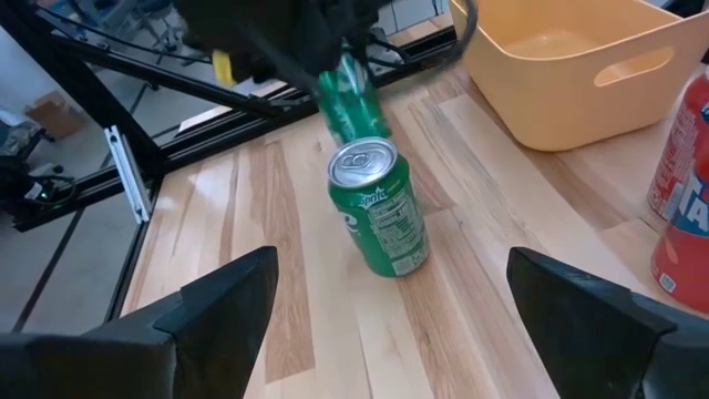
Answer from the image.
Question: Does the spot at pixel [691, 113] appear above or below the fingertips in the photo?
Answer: above

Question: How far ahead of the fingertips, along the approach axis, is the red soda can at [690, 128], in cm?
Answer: 14.4 centimeters

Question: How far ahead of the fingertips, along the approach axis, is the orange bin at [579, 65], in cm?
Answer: 21.4 centimeters

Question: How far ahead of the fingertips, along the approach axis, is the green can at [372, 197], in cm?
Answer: 15.5 centimeters

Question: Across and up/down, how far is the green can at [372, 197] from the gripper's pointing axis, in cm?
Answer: left: 0.2 centimeters, then down: 3.5 centimeters

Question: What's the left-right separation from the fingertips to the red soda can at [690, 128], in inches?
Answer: right: 8.2 inches

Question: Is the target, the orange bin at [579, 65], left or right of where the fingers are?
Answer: right

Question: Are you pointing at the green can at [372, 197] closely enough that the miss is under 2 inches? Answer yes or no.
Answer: yes

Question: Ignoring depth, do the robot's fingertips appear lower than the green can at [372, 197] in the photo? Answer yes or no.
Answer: yes

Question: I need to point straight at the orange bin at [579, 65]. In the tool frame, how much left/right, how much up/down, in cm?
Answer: right: 16.5 centimeters, then up: 5.7 centimeters

